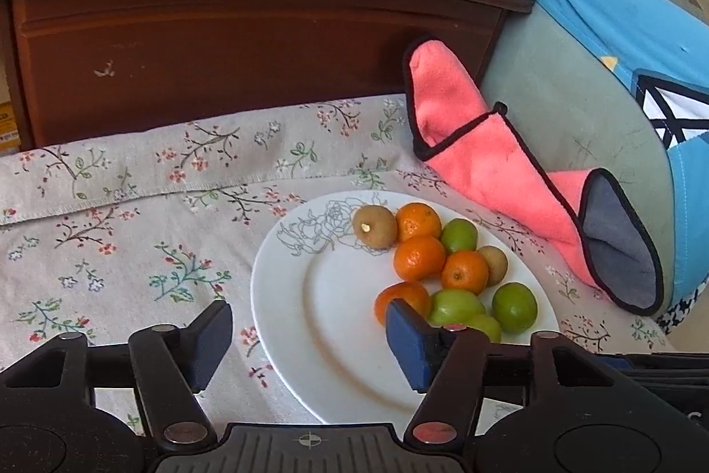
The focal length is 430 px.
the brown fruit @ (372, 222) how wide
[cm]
It's about 2.9 centimetres across.
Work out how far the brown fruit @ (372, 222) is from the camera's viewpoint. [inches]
Close to 10.8 inches.
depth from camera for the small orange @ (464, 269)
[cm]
Somewhere near 25.2 centimetres.
